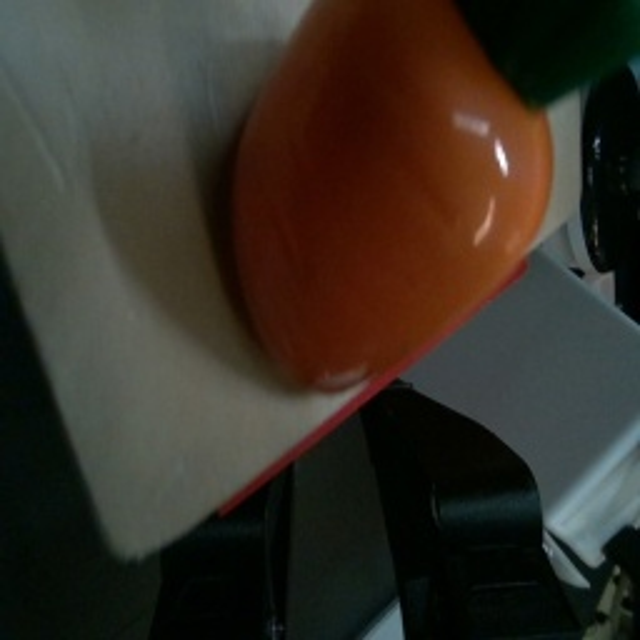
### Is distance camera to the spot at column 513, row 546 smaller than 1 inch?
No.

